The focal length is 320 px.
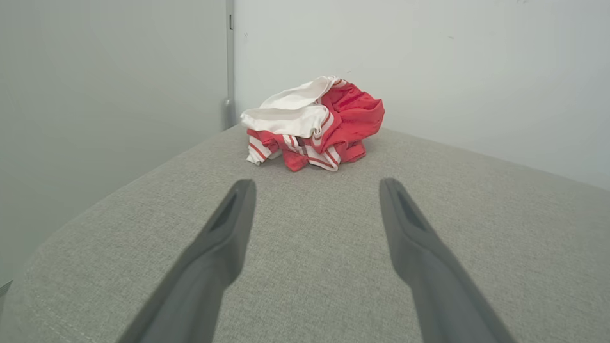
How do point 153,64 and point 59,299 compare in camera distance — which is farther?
point 153,64

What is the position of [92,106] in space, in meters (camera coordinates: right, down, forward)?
(-0.385, -0.118, 0.590)

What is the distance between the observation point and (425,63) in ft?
2.265

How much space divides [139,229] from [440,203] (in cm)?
31.1

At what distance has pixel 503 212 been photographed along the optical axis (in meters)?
0.345

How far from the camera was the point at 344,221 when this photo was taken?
315mm

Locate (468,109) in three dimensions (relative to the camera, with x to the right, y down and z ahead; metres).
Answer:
(0.371, -0.143, 0.687)

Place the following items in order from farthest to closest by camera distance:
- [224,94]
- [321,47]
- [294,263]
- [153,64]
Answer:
[224,94] → [321,47] → [153,64] → [294,263]

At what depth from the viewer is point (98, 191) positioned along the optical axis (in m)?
0.650

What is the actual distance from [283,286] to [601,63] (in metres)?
0.727

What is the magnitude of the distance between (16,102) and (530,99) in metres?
0.923

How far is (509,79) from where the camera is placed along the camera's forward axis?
62.8cm

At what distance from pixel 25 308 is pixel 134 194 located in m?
0.133

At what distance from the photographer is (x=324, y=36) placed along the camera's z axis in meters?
0.767

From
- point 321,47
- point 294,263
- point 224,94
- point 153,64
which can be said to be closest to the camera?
point 294,263

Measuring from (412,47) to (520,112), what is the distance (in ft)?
0.904

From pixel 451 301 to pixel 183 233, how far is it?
0.275 meters

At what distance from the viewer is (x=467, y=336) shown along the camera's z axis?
0.178ft

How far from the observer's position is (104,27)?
22.21 inches

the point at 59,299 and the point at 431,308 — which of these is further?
the point at 59,299

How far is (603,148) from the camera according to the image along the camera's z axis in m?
0.598

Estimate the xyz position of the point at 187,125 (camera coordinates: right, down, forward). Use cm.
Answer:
(-29.8, -11.9, 82.7)

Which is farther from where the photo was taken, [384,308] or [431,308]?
[384,308]
